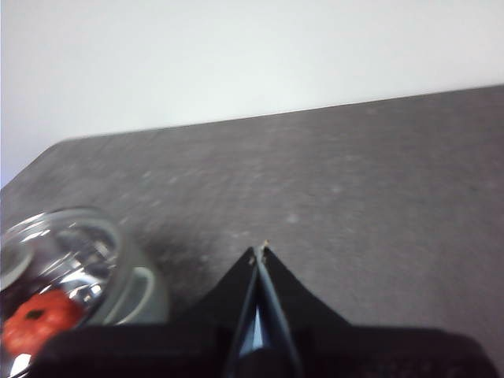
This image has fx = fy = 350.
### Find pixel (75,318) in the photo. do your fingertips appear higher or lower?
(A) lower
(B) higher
(B) higher

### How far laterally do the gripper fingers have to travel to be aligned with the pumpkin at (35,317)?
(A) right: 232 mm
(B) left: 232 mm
(B) left: 232 mm

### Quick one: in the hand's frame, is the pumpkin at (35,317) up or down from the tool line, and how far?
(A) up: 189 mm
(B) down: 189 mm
(B) down: 189 mm

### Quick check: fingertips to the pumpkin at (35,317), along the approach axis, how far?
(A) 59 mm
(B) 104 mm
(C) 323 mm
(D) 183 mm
(D) 183 mm

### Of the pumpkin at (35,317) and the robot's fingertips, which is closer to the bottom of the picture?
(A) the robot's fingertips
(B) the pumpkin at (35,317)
(B) the pumpkin at (35,317)

